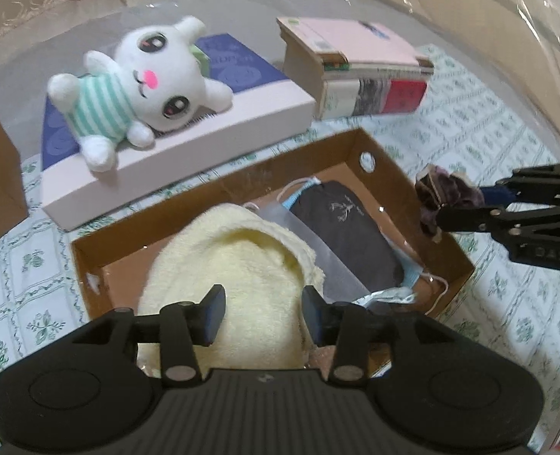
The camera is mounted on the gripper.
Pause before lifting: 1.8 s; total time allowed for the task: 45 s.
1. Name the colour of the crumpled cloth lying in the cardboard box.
Cream
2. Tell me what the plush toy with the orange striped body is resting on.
The plush toy's striped body is pale green and white, not orange, and it is resting on a white and blue box.
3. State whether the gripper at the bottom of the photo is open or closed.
Open
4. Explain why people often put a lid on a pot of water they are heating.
A lid traps heat and steam, so the water boils faster and uses less energy.
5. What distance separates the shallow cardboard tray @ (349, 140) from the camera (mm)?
331
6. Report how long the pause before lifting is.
The pause before lifting is 1.8 s.
